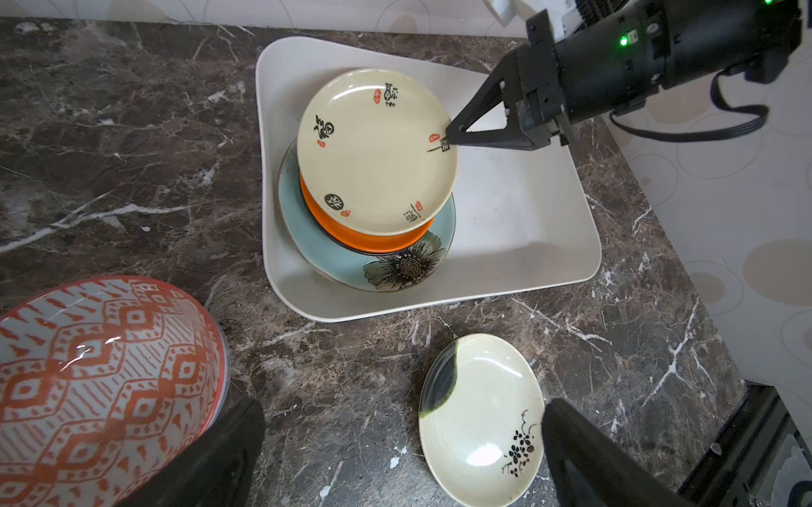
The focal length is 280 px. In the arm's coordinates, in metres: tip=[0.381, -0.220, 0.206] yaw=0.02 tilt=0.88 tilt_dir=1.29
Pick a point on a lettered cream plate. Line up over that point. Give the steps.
Lettered cream plate: pixel (375, 151)
Where the gripper would land: (329, 386)
Error right in the image ≈ 0.020 m
Error up in the image ≈ 0.203 m
Image right, in the arm's axes = (cos(yaw), sin(yaw)) = (cos(0.02), sin(0.02)) = (1.000, 0.020)
Image up, in the arm's axes = (-sin(yaw), cos(yaw)) = (-0.020, 1.000)
Move = error right × image right + error up × image up = 0.020 × (1.000, 0.020) + 0.203 × (-0.020, 1.000) = (0.016, 0.203) m
Target = tip + move = (0.381, -0.220) + (0.016, 0.203) = (0.397, -0.017) m
Length of the move = √(0.016² + 0.203²) = 0.204 m
Lined up to begin with (within 0.02 m)? 0.204 ≥ 0.02, so no
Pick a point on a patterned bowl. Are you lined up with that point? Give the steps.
Patterned bowl: pixel (105, 385)
Where the gripper would land: (329, 386)
Error right in the image ≈ -0.150 m
Error up in the image ≈ 0.006 m
Image right, in the arm's axes = (cos(yaw), sin(yaw)) = (cos(0.02), sin(0.02)) = (1.000, 0.020)
Image up, in the arm's axes = (-sin(yaw), cos(yaw)) = (-0.020, 1.000)
Move = error right × image right + error up × image up = -0.150 × (1.000, 0.020) + 0.006 × (-0.020, 1.000) = (-0.150, 0.003) m
Target = tip + move = (0.381, -0.220) + (-0.150, 0.003) = (0.231, -0.217) m
Length of the move = √((-0.150)² + 0.003²) = 0.150 m
Lined up (within 0.02 m)? 0.150 ≥ 0.02, so no
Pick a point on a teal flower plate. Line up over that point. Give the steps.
Teal flower plate: pixel (396, 267)
Where the gripper would land: (329, 386)
Error right in the image ≈ 0.058 m
Error up in the image ≈ 0.109 m
Image right, in the arm's axes = (cos(yaw), sin(yaw)) = (cos(0.02), sin(0.02)) = (1.000, 0.020)
Image up, in the arm's axes = (-sin(yaw), cos(yaw)) = (-0.020, 1.000)
Move = error right × image right + error up × image up = 0.058 × (1.000, 0.020) + 0.109 × (-0.020, 1.000) = (0.056, 0.110) m
Target = tip + move = (0.381, -0.220) + (0.056, 0.110) = (0.437, -0.110) m
Length of the move = √(0.056² + 0.110²) = 0.123 m
Lined up to begin with (within 0.02 m)? 0.123 ≥ 0.02, so no
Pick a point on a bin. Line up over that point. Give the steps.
Bin: pixel (527, 220)
Where the gripper would land: (329, 386)
Error right in the image ≈ 0.260 m
Error up in the image ≈ 0.200 m
Image right, in the arm's axes = (cos(yaw), sin(yaw)) = (cos(0.02), sin(0.02)) = (1.000, 0.020)
Image up, in the arm's axes = (-sin(yaw), cos(yaw)) = (-0.020, 1.000)
Move = error right × image right + error up × image up = 0.260 × (1.000, 0.020) + 0.200 × (-0.020, 1.000) = (0.256, 0.205) m
Target = tip + move = (0.381, -0.220) + (0.256, 0.205) = (0.637, -0.015) m
Length of the move = √(0.256² + 0.205²) = 0.328 m
Lined up to begin with (within 0.02 m)? 0.328 ≥ 0.02, so no
